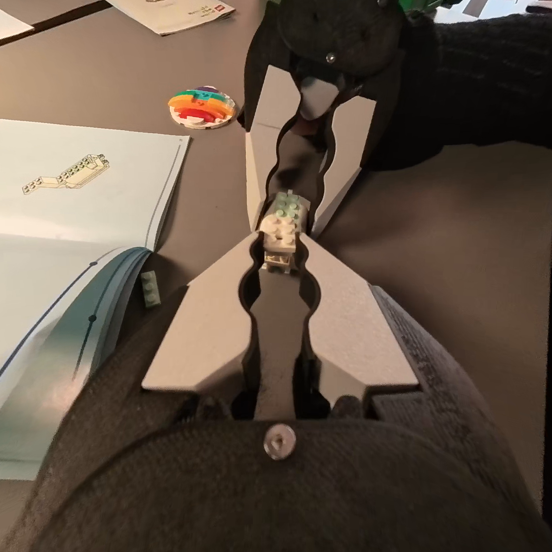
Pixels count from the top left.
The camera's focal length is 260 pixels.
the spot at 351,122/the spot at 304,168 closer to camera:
spot at 351,122
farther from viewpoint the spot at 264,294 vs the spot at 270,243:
spot at 264,294
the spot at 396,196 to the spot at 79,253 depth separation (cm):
8.3
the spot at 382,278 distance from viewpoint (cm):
18.5
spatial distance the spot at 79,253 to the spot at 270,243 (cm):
10.0
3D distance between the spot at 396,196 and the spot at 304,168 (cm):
8.4
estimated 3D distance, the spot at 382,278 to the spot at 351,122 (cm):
10.6
